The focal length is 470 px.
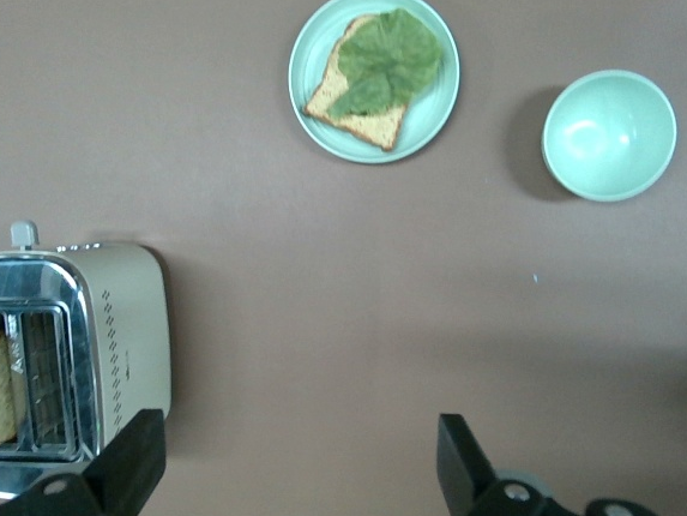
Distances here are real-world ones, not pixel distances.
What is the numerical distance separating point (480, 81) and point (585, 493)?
53.1 cm

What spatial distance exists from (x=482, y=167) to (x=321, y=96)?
8.25 inches

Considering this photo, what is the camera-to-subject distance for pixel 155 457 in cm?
14.3

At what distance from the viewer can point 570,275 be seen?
1.865ft

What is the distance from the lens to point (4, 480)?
458 millimetres

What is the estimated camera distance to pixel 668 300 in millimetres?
563

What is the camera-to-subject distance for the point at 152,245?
601 mm

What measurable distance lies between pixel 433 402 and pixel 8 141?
655mm

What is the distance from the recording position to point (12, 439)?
0.46 m

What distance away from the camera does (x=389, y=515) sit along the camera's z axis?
61.2cm

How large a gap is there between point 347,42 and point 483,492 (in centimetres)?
52.1

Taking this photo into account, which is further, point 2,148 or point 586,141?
point 2,148

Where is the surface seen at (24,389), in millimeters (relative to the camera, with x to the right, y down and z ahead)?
(-316, 130, 446)

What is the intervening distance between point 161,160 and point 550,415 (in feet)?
1.94

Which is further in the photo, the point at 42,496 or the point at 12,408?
the point at 12,408

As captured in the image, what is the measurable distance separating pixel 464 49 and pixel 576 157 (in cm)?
18.2

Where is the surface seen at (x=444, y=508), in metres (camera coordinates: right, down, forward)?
(0.132, 0.328, 0.606)

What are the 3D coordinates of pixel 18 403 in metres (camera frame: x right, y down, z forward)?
(-0.323, 0.145, 0.448)

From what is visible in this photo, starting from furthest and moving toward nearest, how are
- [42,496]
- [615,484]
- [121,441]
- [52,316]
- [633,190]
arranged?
1. [615,484]
2. [633,190]
3. [52,316]
4. [121,441]
5. [42,496]

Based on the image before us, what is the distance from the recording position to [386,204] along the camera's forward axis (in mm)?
577

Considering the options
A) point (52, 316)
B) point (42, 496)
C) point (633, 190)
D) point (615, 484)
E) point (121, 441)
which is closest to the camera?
point (42, 496)

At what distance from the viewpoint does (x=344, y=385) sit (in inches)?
23.65

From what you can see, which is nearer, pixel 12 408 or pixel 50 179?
pixel 12 408
